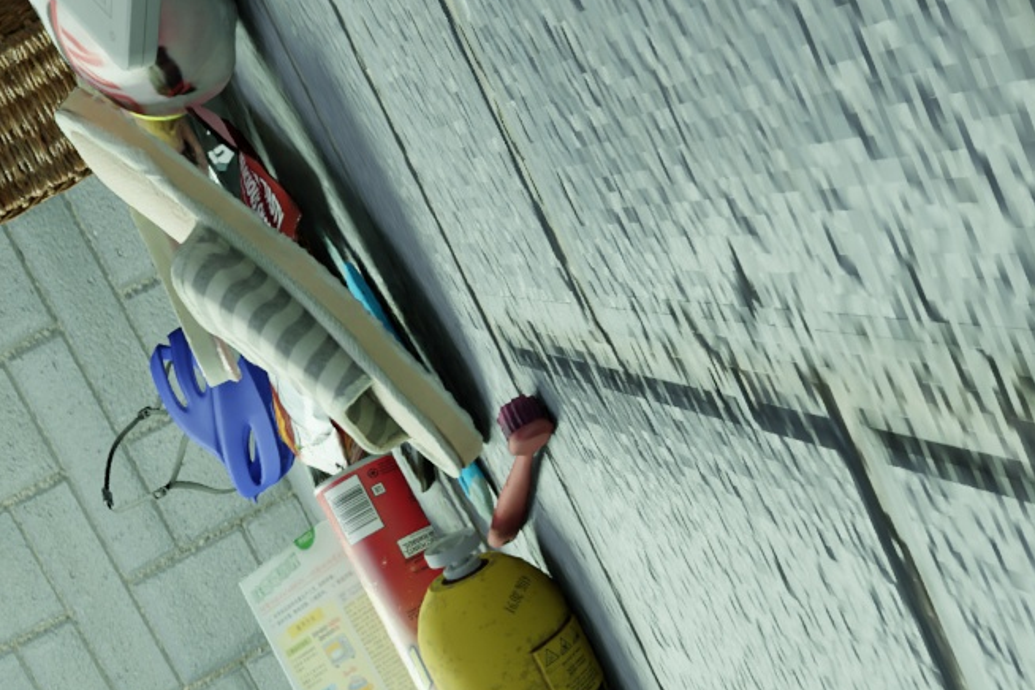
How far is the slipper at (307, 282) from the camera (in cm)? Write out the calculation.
Edges: (56, 120), (483, 452)
Physical size across the line of sight: about 24.9 cm
Apparent size = sqrt((483 - 56)^2 + (452 - 120)^2) = 541 px
Focal length: about 1450 px
Distance = focal length * physical size / apparent size = 1450 * 24.9 / 541 = 66.7 cm
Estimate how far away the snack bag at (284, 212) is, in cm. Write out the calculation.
Edges: (232, 126), (327, 476)
Physical size across the line of sight: about 20.7 cm
Apparent size = sqrt((327 - 232)^2 + (476 - 126)^2) = 363 px
Distance = focal length * physical size / apparent size = 1450 * 20.7 / 363 = 82.7 cm
